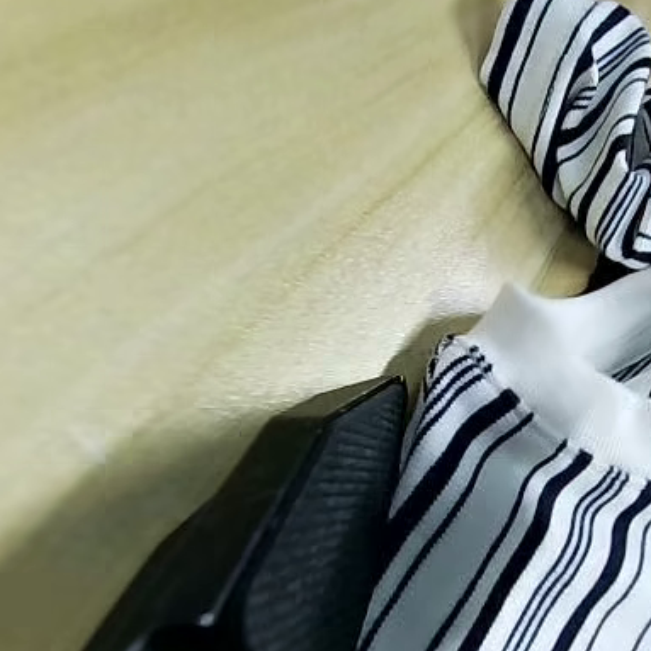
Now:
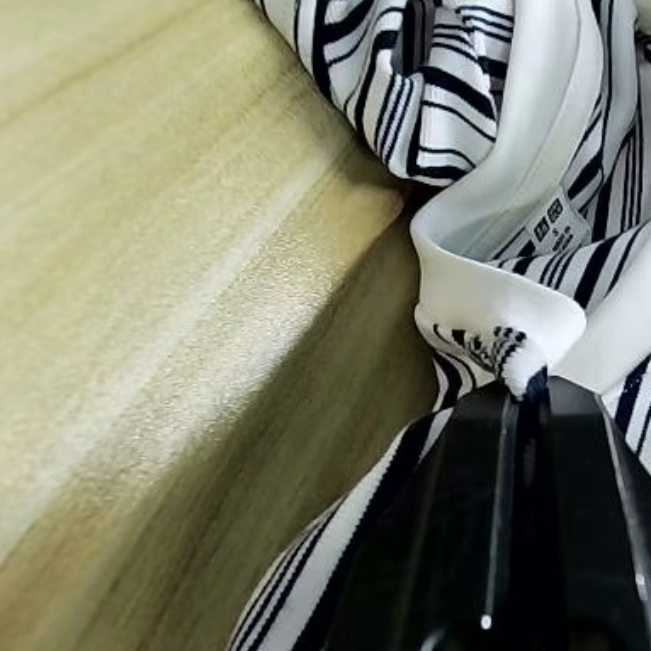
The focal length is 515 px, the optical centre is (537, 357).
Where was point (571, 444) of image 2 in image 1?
on the gripper
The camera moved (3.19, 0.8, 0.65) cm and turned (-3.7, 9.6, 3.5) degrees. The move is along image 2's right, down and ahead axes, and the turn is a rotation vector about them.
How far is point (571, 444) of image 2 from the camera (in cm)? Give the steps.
Same point in image 1: it moves with the camera, so can't triangulate
Depth ≈ 7.1 cm
